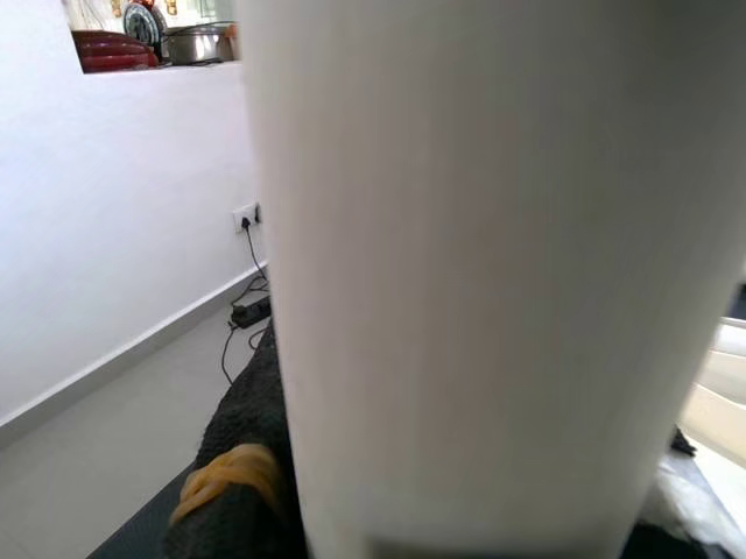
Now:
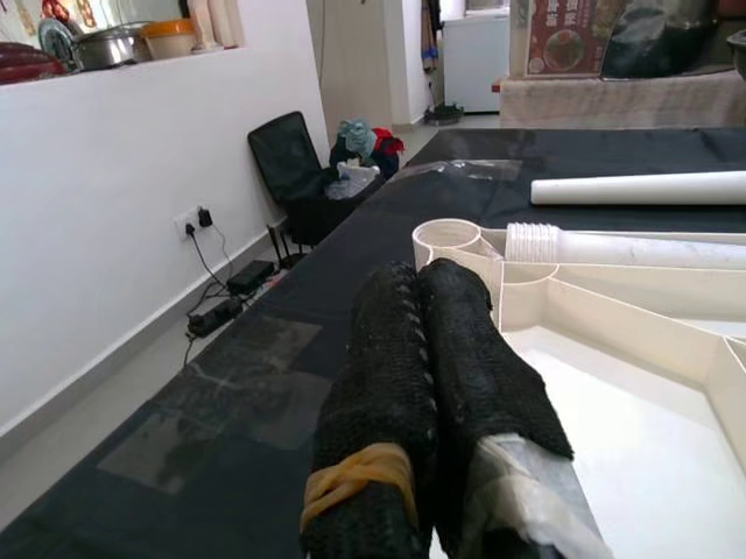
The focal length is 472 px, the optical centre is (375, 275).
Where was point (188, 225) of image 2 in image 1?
[244, 219]
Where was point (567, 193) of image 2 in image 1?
hidden
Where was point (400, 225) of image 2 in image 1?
hidden
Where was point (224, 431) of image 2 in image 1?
hidden
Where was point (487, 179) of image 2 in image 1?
hidden
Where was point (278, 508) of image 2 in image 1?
hidden
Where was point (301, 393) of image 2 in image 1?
hidden
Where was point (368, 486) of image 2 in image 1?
on the gripper
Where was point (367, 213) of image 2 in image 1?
hidden
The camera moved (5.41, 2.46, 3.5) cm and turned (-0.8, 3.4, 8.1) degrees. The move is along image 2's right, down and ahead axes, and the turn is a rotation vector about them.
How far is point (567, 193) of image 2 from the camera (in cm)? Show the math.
In image 1: hidden, so can't triangulate
Depth ≈ 45.7 cm
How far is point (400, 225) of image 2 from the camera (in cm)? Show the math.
In image 1: hidden, so can't triangulate
Depth ≈ 47.6 cm
